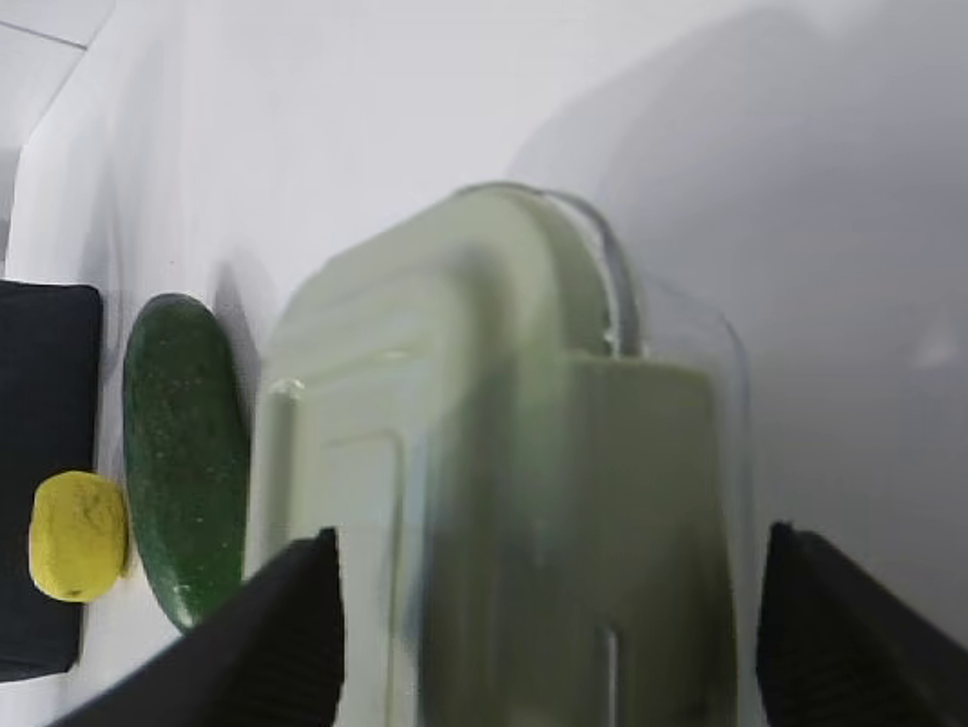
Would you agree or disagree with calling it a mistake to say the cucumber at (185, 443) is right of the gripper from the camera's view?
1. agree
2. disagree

1

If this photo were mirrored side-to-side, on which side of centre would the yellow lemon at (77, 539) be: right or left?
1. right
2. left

1

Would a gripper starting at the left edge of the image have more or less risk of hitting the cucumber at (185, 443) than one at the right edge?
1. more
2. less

1

